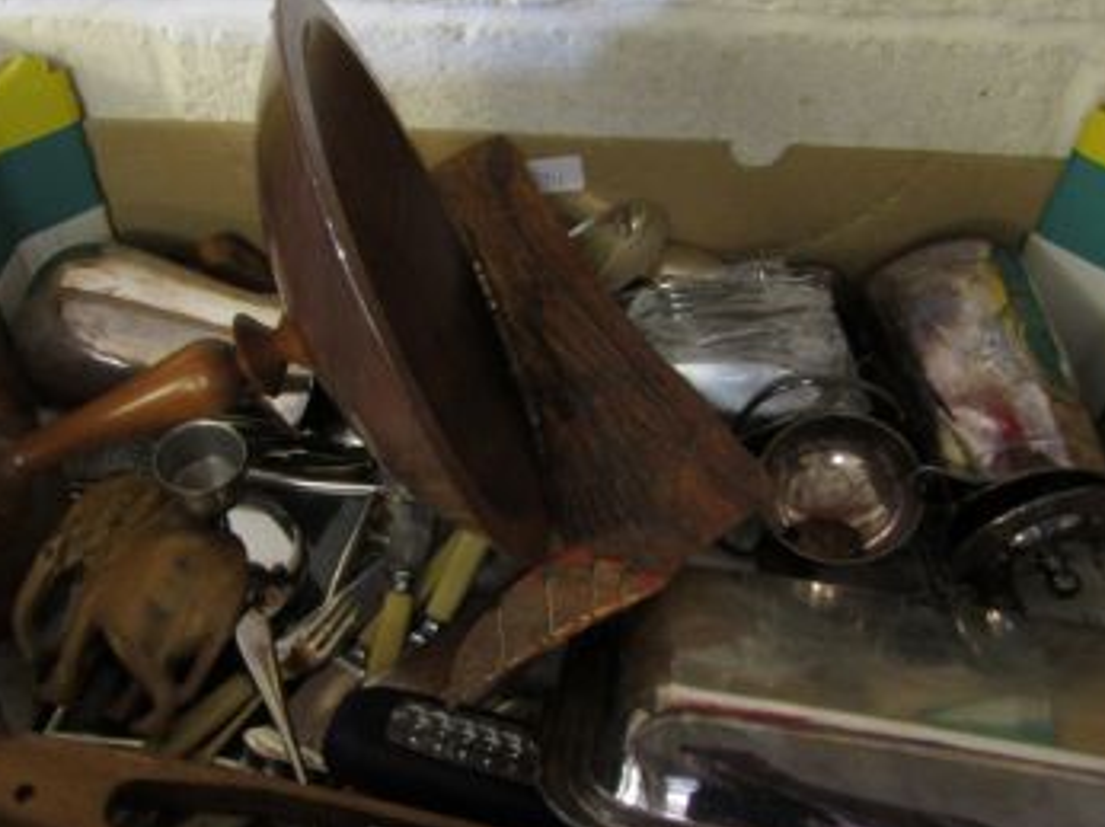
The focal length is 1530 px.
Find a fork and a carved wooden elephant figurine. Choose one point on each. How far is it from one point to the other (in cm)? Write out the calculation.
Fork: at (317, 633), depth ~ 66.2 cm
Carved wooden elephant figurine: at (129, 598), depth ~ 63.5 cm
Offset in the image plane ~ 7.7 cm
Depth offset = 66.2 - 63.5 = 2.7 cm
Distance = sqrt(offset in the image plane**2 + depth offset**2) = sqrt(7.7**2 + 2.7**2) = 8.2 cm
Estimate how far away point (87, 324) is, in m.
0.71
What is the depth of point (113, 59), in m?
0.70
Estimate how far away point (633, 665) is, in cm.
61.2
